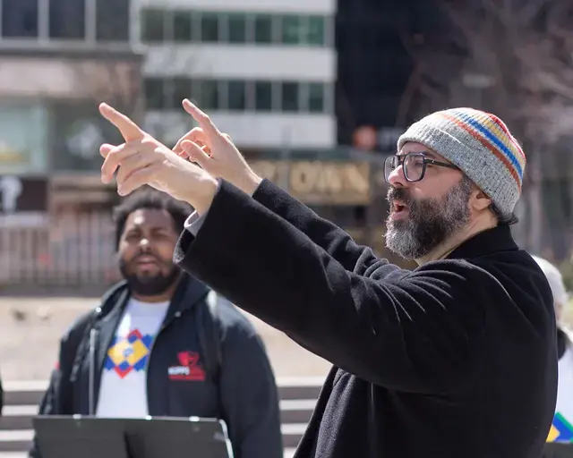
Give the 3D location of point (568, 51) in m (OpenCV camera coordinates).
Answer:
(5.34, -3.37, 18.23)

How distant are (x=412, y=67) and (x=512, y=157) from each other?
1618 inches

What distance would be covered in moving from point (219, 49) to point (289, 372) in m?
27.4

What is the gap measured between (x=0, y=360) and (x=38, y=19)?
21.6 meters

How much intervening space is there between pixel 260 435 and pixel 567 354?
1.22 m

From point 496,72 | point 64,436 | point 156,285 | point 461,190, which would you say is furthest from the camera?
point 496,72

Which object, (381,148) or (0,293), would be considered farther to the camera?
(381,148)

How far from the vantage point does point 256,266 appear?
5.73 ft

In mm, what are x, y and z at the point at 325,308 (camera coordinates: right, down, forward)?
(71, 145, 1757)

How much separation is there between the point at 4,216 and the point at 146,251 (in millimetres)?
22943

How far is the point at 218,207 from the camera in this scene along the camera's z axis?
1.76 meters

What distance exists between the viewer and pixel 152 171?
5.77ft

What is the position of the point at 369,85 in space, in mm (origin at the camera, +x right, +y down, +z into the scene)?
(3770, -6542, 43781)

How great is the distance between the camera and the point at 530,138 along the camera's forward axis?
20516 mm

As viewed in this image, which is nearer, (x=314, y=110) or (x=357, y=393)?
(x=357, y=393)

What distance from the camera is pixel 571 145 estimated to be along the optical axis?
33875 millimetres

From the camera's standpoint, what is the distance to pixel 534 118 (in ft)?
62.3

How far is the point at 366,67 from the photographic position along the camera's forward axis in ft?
143

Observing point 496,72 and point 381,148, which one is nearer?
point 496,72

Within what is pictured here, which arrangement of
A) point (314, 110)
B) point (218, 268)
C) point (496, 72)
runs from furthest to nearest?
1. point (314, 110)
2. point (496, 72)
3. point (218, 268)

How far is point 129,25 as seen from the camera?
30.4 meters

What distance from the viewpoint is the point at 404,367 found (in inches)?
72.5

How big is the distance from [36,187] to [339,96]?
19452 mm
